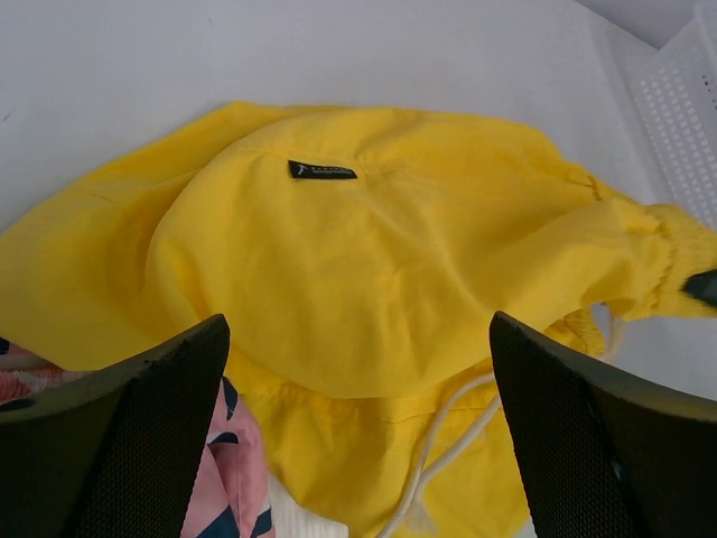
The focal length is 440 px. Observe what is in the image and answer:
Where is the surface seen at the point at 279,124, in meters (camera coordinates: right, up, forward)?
(-0.053, 0.091, 0.289)

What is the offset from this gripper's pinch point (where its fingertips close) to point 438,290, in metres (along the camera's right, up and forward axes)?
(0.048, 0.003, 0.118)

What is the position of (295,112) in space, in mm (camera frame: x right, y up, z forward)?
(-48, 110, 323)

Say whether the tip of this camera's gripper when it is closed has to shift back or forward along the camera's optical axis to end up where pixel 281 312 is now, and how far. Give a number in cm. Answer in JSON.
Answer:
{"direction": "forward", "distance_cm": 10.0}

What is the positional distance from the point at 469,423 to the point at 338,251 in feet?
0.470

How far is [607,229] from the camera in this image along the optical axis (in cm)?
28.8

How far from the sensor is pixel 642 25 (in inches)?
24.46

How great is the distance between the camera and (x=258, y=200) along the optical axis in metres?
0.261

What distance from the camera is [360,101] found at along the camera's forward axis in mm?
362

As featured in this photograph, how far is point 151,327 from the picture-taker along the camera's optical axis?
0.768 feet

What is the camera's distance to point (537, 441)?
0.376 ft

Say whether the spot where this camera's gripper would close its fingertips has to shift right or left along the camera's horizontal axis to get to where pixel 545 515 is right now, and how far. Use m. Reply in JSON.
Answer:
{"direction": "right", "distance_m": 0.047}

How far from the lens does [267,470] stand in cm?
23.9

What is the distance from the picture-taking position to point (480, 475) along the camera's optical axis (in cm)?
29.1

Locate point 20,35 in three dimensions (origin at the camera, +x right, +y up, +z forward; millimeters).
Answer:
(-194, 130, 256)

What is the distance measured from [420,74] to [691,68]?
1.153ft

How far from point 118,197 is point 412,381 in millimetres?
193

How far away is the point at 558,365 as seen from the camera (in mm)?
102

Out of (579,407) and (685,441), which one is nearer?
(685,441)

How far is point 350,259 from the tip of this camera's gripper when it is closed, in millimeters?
122

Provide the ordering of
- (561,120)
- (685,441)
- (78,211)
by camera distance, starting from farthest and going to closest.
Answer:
1. (561,120)
2. (78,211)
3. (685,441)

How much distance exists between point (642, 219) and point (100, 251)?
328 mm

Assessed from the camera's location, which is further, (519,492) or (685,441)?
(519,492)

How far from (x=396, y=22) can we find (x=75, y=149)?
289mm

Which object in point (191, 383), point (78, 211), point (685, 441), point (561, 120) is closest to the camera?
point (685, 441)

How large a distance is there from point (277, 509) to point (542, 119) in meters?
0.443

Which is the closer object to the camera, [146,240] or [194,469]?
[194,469]
